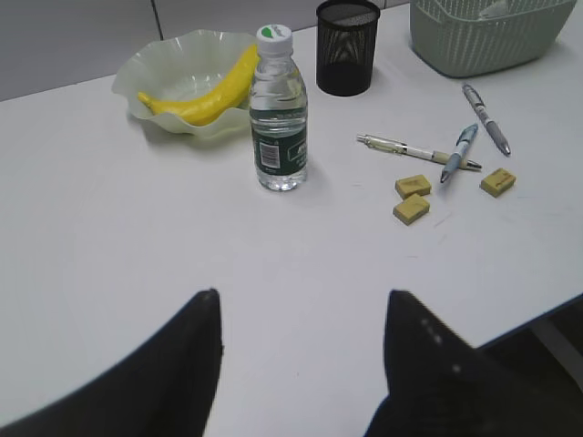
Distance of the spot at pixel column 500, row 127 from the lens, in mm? Around 560 mm.
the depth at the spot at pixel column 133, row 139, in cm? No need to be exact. 56 cm from the camera.
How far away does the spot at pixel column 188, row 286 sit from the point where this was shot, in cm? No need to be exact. About 41 cm from the camera.
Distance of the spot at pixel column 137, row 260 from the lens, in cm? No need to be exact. Depth: 43 cm.
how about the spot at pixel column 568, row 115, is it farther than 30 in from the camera no
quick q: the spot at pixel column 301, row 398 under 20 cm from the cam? no
